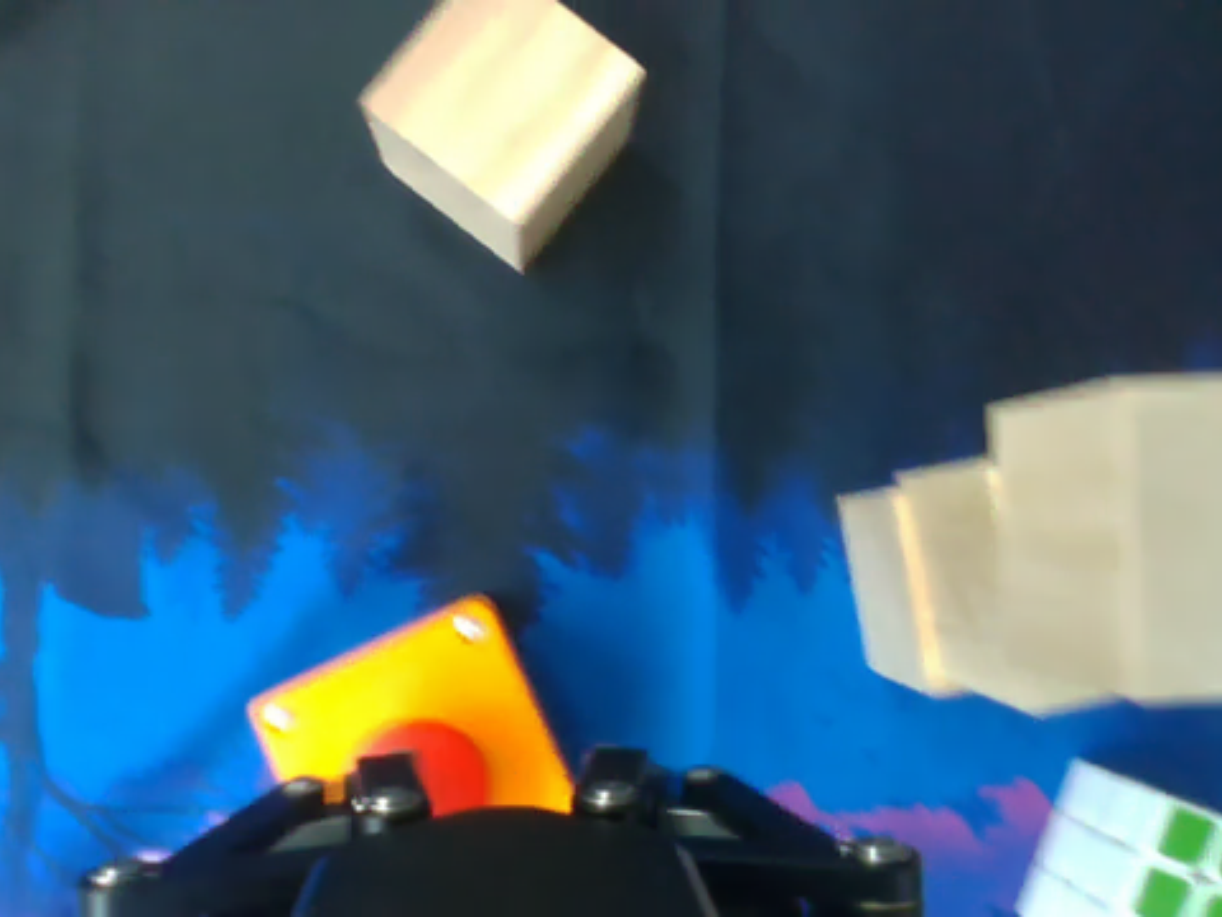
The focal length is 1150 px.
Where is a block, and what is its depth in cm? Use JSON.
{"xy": [1162, 469], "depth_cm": 21.2}
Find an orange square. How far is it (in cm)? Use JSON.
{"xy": [439, 673], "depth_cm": 32.4}
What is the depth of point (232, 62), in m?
0.402
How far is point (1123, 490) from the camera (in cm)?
21.3
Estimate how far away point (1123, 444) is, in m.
0.213
